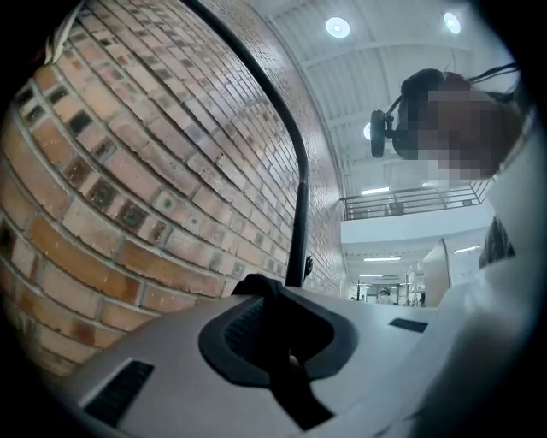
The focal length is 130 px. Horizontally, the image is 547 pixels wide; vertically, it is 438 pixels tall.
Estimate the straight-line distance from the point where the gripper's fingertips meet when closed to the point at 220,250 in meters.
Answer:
0.270

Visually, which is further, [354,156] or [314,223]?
[354,156]

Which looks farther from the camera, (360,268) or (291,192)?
(360,268)

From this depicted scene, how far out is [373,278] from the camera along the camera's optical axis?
4.781m

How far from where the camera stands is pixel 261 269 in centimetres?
46.5

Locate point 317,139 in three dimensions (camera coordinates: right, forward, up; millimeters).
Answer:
(750, 1936, 1332)

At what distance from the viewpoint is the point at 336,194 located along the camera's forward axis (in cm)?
309.5

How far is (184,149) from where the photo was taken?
0.260m

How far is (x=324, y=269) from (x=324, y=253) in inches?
7.30

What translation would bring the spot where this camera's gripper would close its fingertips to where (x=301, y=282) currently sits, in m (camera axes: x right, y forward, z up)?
(0.028, 0.044, -0.031)

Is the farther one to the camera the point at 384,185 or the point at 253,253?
the point at 384,185

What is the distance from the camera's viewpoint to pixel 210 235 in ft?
1.020

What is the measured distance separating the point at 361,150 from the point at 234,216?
557.8 cm

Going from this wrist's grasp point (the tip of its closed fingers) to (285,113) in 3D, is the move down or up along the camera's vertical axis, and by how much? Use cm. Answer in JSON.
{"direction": "up", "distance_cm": 28.3}

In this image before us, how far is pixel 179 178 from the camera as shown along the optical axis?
254 millimetres

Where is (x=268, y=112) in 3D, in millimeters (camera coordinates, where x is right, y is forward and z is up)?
(-26, 630, 610)

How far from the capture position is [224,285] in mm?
324

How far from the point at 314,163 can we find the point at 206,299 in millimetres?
1571

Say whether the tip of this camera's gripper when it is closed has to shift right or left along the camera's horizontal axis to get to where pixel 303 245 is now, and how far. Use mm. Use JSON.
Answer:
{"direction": "right", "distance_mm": 38}

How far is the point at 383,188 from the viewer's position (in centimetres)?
439.6

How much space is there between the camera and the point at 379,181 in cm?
445.3

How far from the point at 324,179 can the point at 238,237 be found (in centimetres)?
178.8

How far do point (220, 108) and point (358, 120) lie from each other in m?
5.132

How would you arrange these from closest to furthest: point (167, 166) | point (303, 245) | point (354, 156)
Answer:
point (303, 245) < point (167, 166) < point (354, 156)

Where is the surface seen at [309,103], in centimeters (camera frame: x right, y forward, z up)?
(77.0, 215.4, 239.5)

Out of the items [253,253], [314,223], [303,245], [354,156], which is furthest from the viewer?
[354,156]

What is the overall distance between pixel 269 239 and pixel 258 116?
58.7cm
